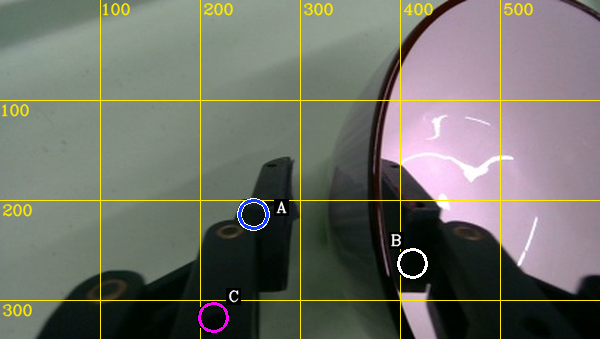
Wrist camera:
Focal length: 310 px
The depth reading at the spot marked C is 5.2 centimetres.
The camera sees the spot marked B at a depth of 7.8 centimetres.
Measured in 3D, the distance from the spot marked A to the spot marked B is 4.2 centimetres.
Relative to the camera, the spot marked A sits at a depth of 7.7 centimetres.
